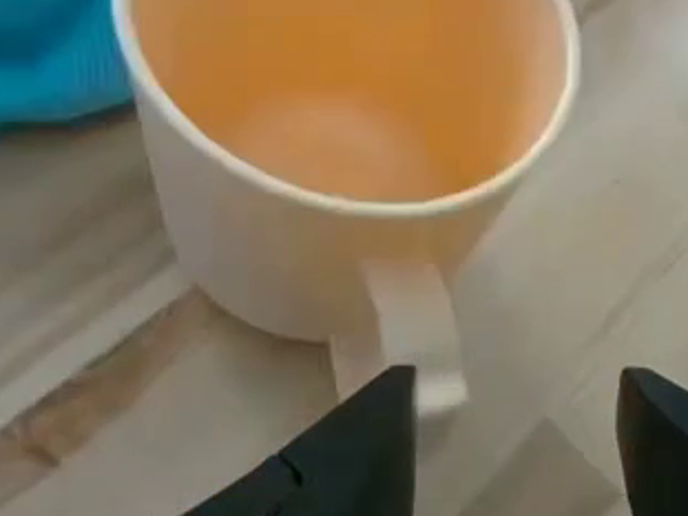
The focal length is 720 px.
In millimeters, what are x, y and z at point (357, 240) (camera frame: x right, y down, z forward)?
(3, -3, 126)

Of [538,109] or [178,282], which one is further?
[178,282]

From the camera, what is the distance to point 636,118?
0.257 meters

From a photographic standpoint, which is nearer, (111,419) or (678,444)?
(678,444)

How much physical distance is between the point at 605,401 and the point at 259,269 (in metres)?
0.122

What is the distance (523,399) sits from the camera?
20.7 centimetres

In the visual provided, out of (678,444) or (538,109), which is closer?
(678,444)

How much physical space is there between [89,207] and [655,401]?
0.168 m

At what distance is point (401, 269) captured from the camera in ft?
0.440

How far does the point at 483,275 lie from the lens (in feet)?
0.727

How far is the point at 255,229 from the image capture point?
0.133m

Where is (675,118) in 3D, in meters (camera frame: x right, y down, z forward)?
(0.128, -0.054, 0.261)

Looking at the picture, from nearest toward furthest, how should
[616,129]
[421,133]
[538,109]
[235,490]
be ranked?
[235,490] < [538,109] < [421,133] < [616,129]

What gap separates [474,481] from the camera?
19.6 cm

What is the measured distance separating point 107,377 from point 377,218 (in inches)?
4.20

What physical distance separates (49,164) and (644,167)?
0.633ft

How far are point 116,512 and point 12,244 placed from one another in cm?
7.5

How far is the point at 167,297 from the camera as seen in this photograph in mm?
204

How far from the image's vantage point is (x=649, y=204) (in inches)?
9.56

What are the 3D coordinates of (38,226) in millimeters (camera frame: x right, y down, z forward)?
(-80, -8, 207)

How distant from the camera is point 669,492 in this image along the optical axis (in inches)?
3.17

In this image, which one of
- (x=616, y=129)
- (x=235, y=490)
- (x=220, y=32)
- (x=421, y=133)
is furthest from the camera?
(x=616, y=129)

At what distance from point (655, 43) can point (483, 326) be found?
0.149m
